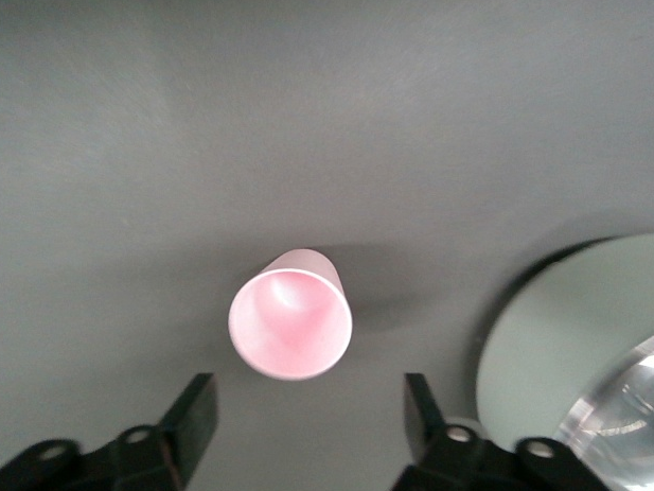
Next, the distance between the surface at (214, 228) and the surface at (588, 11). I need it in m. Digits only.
0.311
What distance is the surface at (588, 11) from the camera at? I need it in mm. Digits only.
283
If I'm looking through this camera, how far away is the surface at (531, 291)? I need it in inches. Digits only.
11.9
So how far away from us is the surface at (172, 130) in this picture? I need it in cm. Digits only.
30.7
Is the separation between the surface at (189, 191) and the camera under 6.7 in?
no
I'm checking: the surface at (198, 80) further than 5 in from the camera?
yes
